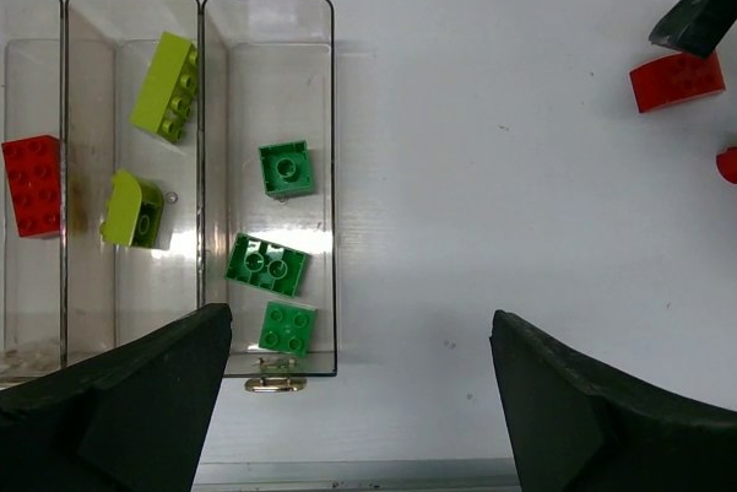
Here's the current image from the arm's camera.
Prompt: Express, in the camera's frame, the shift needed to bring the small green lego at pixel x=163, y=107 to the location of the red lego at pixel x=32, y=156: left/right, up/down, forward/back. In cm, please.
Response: 9 to the left; 3 down; 1 forward

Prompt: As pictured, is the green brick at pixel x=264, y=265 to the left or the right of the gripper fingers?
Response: left

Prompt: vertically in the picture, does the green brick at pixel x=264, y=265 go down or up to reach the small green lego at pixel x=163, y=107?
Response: up

